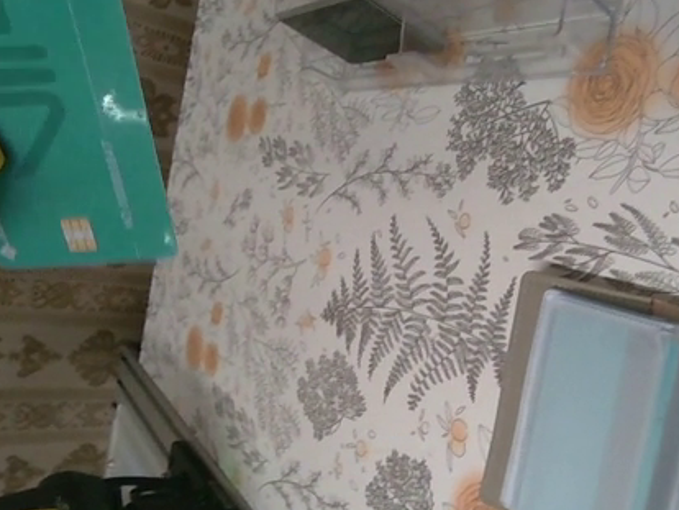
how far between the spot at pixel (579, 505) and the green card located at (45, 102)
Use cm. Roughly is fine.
About 22 centimeters.
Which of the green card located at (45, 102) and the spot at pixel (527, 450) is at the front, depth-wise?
The green card located at (45, 102).
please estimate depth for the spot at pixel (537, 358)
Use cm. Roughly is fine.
About 25 centimeters.
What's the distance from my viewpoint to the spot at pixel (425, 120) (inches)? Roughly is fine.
About 13 inches.
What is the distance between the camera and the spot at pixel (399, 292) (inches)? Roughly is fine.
About 14 inches.
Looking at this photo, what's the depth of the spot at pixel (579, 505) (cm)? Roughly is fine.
About 22 centimeters.
